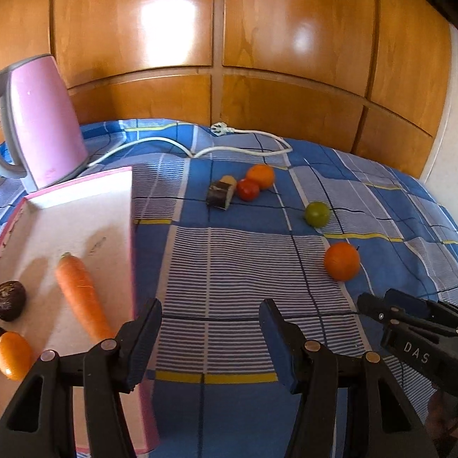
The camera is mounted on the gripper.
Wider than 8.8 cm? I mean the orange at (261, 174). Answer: no
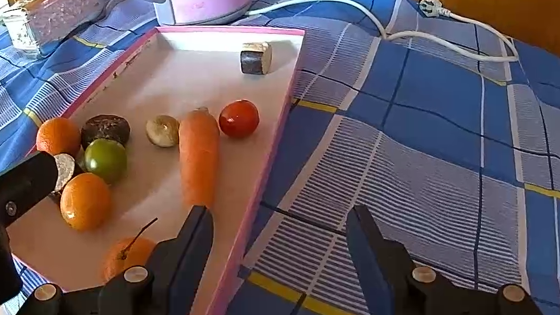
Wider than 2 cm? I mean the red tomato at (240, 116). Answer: yes
